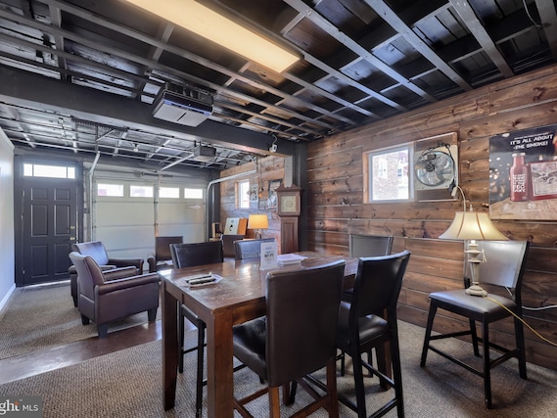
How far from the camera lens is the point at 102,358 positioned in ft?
8.26

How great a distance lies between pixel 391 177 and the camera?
11.3 feet

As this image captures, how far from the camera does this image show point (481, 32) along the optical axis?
1.84 meters

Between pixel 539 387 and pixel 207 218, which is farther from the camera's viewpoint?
pixel 207 218

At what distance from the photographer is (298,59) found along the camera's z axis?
203 centimetres

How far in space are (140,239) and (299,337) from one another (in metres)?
6.54

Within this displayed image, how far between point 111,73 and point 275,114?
6.01 feet

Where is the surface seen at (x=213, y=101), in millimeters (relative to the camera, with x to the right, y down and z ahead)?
(-717, -1207, 2993)

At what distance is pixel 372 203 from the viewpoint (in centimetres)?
357

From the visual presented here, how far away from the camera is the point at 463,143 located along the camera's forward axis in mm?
2737

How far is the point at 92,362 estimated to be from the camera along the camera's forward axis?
96.5 inches

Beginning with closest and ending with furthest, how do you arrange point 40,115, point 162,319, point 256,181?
point 162,319 → point 40,115 → point 256,181

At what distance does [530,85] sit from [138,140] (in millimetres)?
5469

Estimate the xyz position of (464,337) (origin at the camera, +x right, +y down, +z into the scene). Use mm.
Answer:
(1933, 1329, 2674)

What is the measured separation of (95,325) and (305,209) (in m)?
3.26

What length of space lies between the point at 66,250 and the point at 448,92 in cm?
709

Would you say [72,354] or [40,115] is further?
[40,115]

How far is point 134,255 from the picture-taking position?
6.71m

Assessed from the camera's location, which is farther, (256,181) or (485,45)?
(256,181)

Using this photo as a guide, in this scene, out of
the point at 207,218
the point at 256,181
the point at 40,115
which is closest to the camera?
the point at 40,115

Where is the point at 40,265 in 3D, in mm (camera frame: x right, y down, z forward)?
(-4606, 1102, 5316)

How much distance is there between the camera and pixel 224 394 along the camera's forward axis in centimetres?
126

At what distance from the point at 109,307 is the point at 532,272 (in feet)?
13.9
